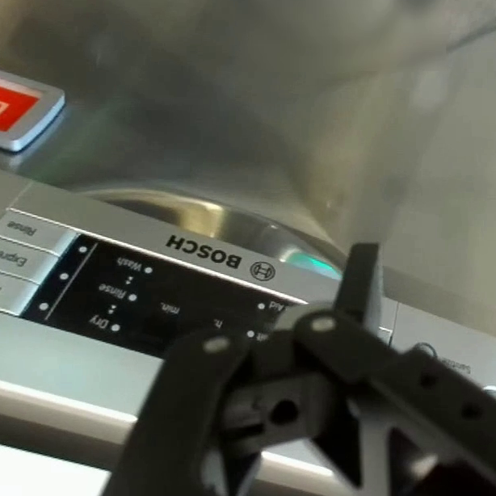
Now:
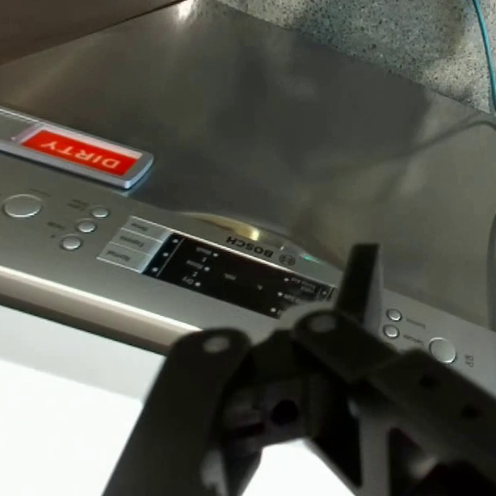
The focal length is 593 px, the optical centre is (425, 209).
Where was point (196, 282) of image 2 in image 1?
[113, 324]
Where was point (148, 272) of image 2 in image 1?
[30, 313]
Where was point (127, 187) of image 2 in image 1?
[15, 149]
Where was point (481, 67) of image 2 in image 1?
out of view
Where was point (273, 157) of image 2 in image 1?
[251, 84]
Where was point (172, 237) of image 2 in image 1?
[77, 242]
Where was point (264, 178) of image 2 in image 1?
[237, 119]
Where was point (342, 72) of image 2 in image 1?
out of view
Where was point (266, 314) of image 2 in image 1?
hidden
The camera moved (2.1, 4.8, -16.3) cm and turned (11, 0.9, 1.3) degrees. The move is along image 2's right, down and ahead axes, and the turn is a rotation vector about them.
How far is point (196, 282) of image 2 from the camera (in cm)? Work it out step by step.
Match in image 1: (113, 324)
Lens distortion: small
With the camera's turn undone = (113, 324) rotated by (-11, -0.9, -1.3) degrees = (86, 458)
Shift in y = 458 − 282 = 176 px
Pixels from centre = 458 − 209 = 249 px
Depth = (focal length × move down − pixels from centre × move ahead) ÷ shift = (593 × 4.8 − 249 × (-16.3)) ÷ 176 = (2846.4 − (-4058.7)) ÷ 176 = 6905.1 ÷ 176 = 39.2 cm
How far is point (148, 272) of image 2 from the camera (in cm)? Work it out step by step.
Match in image 1: (30, 313)
Lens distortion: small
With the camera's turn undone = (30, 313) rotated by (-11, -0.9, -1.3) degrees = (-3, 448)
Shift in y = 448 − 272 = 176 px
Pixels from centre = 448 − 209 = 239 px
Depth = (focal length × move down − pixels from centre × move ahead) ÷ shift = (593 × 4.8 − 239 × (-16.3)) ÷ 176 = (2846.4 − (-3895.7)) ÷ 176 = 6742.1 ÷ 176 = 38.3 cm
